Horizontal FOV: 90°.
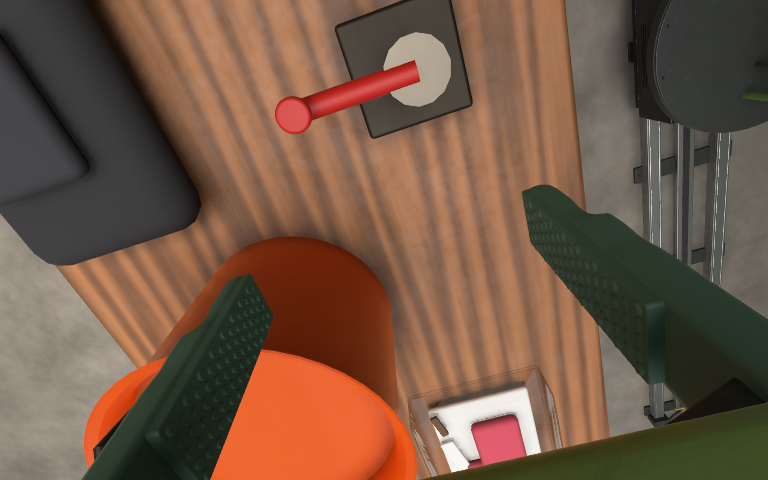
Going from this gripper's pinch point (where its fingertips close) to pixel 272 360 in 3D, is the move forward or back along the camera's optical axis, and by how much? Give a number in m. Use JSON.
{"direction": "forward", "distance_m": 0.308}

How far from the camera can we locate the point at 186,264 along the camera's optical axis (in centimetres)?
66.6

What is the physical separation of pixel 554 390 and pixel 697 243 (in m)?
1.13

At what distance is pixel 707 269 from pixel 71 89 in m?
1.98

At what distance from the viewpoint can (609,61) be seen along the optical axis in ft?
3.95

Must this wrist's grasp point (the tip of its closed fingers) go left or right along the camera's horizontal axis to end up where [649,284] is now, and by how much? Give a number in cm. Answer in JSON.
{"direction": "right", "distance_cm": 5.1}

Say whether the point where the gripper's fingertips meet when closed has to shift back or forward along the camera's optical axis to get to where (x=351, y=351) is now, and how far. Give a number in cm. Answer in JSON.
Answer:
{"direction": "forward", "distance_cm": 30.1}

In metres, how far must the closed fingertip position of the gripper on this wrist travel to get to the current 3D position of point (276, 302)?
0.35

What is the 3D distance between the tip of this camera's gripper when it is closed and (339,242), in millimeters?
514

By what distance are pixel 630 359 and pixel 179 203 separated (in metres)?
0.58

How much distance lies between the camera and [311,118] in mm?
382

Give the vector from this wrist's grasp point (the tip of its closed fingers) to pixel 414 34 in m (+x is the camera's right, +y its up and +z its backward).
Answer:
(0.027, 0.204, -0.222)

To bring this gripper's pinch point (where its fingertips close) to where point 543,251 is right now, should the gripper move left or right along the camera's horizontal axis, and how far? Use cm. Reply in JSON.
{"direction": "right", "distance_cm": 5.2}

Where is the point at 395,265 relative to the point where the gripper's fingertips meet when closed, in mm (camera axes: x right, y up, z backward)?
(18, -38, -530)

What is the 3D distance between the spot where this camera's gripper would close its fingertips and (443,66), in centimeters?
30.1

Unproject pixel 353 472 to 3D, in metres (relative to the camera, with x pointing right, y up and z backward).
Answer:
(-0.043, -0.330, -0.545)

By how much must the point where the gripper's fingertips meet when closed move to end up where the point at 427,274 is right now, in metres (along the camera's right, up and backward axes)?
(0.076, -0.055, -0.540)

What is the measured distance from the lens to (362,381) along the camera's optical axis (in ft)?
1.39

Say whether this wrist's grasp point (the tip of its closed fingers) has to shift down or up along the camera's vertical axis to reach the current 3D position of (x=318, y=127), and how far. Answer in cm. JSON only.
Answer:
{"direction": "up", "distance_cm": 17.5}

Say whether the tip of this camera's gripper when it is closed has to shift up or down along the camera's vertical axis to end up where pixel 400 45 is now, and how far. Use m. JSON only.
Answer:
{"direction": "up", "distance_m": 0.195}
